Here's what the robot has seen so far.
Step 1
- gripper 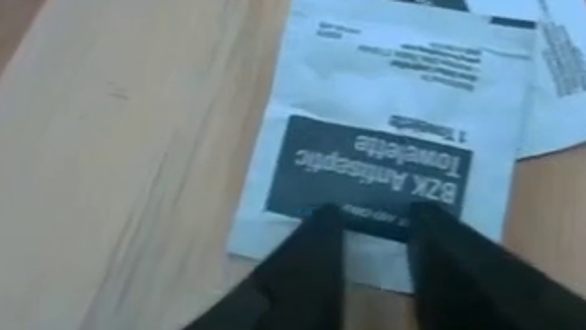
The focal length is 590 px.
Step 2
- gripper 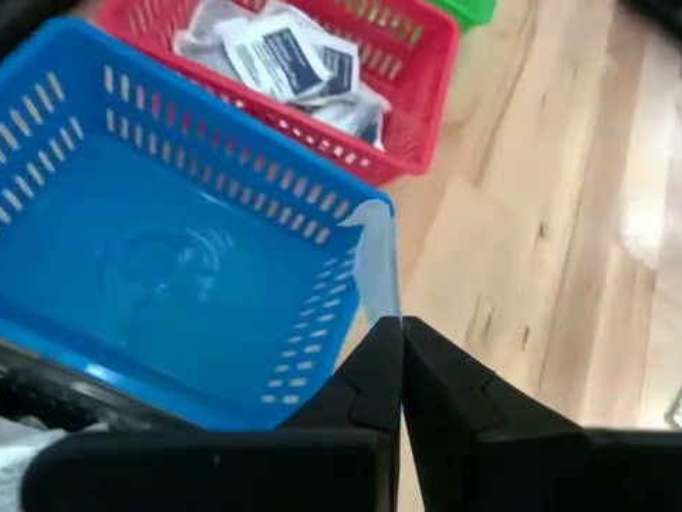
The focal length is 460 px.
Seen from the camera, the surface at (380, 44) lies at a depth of 280 millimetres.
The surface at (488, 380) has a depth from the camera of 72 millimetres.
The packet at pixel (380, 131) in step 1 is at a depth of 96 millimetres.
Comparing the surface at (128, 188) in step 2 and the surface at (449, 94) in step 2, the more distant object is the surface at (449, 94) in step 2.
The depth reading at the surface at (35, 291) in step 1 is 102 millimetres.
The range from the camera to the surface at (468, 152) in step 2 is 307 millimetres.
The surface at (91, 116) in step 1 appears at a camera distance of 114 millimetres.
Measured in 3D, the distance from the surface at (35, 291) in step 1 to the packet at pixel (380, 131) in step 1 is 64 millimetres.
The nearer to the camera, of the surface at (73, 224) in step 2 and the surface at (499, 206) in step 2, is the surface at (73, 224) in step 2.
